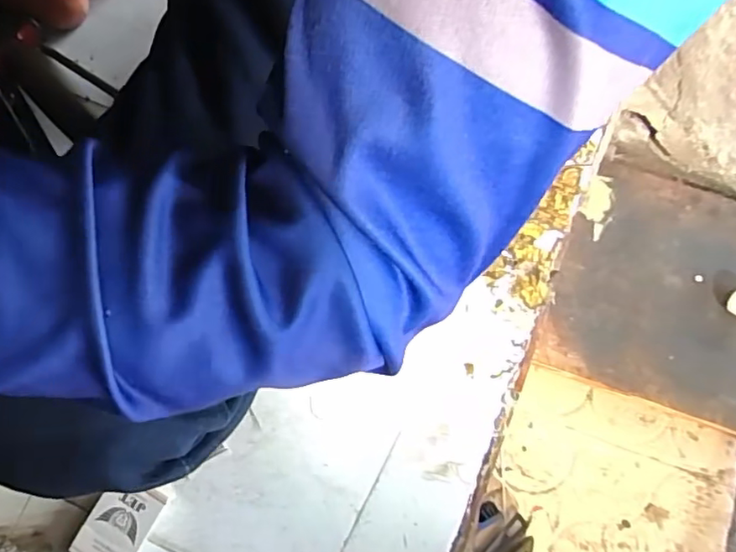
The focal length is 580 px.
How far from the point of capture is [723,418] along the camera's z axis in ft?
2.450

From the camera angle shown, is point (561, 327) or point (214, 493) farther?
point (561, 327)

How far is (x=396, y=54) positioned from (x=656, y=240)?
2.558 feet

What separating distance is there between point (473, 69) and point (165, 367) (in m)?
0.106

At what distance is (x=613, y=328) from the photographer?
76.3 centimetres

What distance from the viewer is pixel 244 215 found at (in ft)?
0.492

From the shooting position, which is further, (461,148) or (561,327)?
(561,327)

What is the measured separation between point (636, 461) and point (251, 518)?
0.492 metres

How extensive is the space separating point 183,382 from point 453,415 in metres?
0.476

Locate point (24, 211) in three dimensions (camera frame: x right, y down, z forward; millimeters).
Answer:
(-84, -16, 132)

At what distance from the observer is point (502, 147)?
0.482 feet

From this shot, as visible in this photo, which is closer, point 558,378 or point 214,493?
point 214,493

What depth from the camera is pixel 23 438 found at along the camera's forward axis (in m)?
0.187

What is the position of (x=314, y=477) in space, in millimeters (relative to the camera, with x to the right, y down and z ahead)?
(-55, 201, 563)

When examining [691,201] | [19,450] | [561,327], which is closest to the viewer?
[19,450]

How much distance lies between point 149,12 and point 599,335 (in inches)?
26.64

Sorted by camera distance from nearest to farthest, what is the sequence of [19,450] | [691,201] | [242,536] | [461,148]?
[461,148] → [19,450] → [242,536] → [691,201]

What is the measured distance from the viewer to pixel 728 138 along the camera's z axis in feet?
2.805

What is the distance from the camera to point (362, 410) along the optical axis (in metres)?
0.586

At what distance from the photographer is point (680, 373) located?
756mm

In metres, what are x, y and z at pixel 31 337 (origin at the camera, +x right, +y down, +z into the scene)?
(-0.082, 0.015, 0.130)

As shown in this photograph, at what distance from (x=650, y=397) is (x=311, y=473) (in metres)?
0.430

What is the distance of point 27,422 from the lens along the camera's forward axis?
0.184 meters
